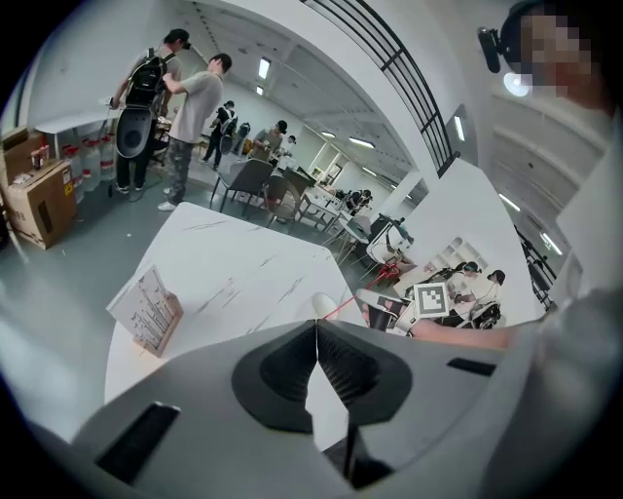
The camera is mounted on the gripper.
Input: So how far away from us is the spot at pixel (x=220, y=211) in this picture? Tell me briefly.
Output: The camera is 1.55 m from the spot at pixel (x=220, y=211).
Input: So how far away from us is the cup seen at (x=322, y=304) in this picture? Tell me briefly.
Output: The camera is 0.37 m from the cup seen at (x=322, y=304).
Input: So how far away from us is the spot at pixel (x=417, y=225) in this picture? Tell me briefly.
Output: The camera is 3.34 m from the spot at pixel (x=417, y=225).
